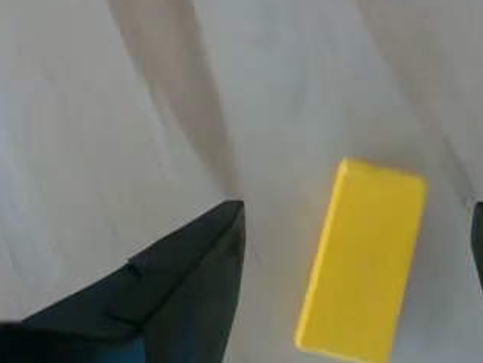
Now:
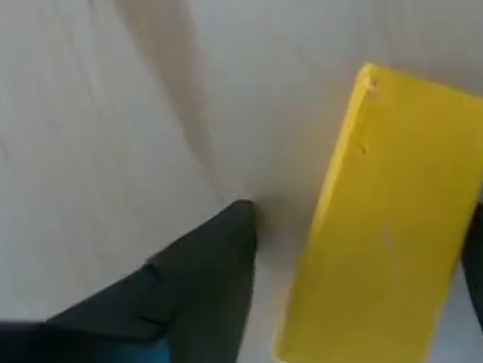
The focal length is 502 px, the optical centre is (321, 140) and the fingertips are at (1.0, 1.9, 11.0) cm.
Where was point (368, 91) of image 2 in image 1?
[345, 175]
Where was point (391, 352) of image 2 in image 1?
[369, 336]
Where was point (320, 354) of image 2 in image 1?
[326, 340]
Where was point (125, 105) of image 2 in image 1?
[190, 190]
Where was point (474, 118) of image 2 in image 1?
[411, 188]
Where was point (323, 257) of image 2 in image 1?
[324, 277]
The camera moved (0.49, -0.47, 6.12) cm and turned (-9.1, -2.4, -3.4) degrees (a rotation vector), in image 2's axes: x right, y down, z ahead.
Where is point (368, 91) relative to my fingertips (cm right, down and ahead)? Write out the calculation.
Same point in image 1: (345, 175)
Lens distortion: small
Corrected for the turn = (345, 175) rotated by (9.1, 2.4, 3.4) degrees = (366, 97)
Shift in y = 97 − 91 = 6 px, too small to triangulate
Depth by eye ≈ 9.1 cm
Right of the camera = (x − centre x) × depth ÷ focal length = (368 − 321) × 9.1 ÷ 502 = 0.9 cm
Down from the camera = (y − centre y) × depth ÷ focal length = (91 − 140) × 9.1 ÷ 502 = -0.9 cm
Offset = (right, down, depth) − fingertips = (0.9, -0.9, 9.1) − (1.0, 1.9, 11.0) = (-0.1, -2.8, -1.9) cm
Between the fingers? no
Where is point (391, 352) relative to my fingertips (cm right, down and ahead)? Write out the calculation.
Same point in image 1: (369, 336)
Lens distortion: small
Corrected for the turn = (369, 336) rotated by (9.1, 2.4, 3.4) degrees = (379, 252)
Shift in y = 252 − 352 = -100 px
Pixels from centre = 252 − 140 = 112 px
Depth = (focal length × move down − pixels from centre × move ahead) ÷ shift = (502 × (-0.47) − 112 × 6.12) ÷ (-100) = (-235.94 − 685.44) ÷ (-100) = -921.38 ÷ (-100) = 9.2 cm
Right of the camera = (x − centre x) × depth ÷ focal length = (391 − 321) × 9.2 ÷ 502 = 1.3 cm
Down from the camera = (y − centre y) × depth ÷ focal length = (352 − 140) × 9.2 ÷ 502 = 3.9 cm
Offset = (right, down, depth) − fingertips = (1.3, 3.9, 9.2) − (1.0, 1.9, 11.0) = (0.3, 2.0, -1.8) cm
Between the fingers? maybe
